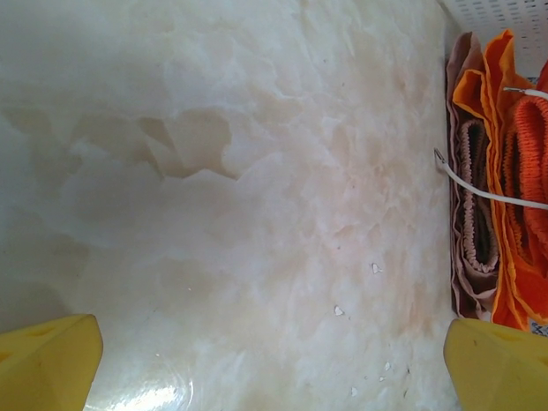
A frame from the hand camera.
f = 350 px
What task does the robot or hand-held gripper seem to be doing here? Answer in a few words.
Handling folded clothes or fabric
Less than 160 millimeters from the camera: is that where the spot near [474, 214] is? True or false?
false
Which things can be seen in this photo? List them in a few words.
Folded fabric items, marbled surface, white cords, yellow gripper fingers, white perforated object
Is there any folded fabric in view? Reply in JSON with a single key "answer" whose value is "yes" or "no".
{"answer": "yes"}
